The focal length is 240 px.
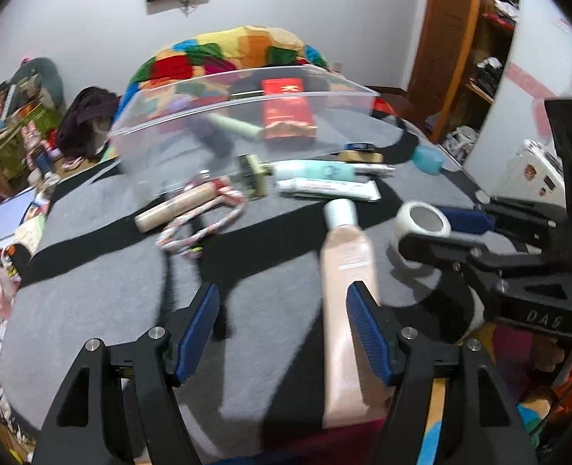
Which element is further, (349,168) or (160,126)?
(349,168)

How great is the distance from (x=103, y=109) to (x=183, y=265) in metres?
0.882

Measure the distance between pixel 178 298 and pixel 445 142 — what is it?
1.686 metres

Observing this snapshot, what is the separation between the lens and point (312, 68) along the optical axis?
0.291 meters

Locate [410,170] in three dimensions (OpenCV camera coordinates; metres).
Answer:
(0.144, -0.070, 0.240)

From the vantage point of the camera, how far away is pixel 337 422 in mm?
86

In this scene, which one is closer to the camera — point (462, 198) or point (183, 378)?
point (183, 378)

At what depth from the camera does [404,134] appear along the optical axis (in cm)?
29.3

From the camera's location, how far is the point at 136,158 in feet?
0.526

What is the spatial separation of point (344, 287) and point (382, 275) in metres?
0.034

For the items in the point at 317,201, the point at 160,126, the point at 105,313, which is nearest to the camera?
the point at 105,313

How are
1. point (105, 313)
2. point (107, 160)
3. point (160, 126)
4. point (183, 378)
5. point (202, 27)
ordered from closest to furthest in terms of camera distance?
1. point (183, 378)
2. point (105, 313)
3. point (160, 126)
4. point (107, 160)
5. point (202, 27)

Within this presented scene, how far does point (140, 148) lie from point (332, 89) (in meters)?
0.245

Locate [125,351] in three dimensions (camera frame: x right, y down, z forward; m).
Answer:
(-0.058, 0.044, 0.064)

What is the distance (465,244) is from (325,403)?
0.358 ft

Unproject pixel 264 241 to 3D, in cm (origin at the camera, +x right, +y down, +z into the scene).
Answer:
(-1.5, 0.6, 16.6)

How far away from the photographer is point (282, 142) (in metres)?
0.214

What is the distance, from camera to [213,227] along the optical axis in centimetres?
16.7

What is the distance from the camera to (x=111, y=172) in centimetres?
21.1

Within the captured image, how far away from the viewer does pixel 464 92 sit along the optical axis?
932mm

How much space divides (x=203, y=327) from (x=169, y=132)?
149 millimetres

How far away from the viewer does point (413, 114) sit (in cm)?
170.9

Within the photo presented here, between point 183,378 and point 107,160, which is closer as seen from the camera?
point 183,378
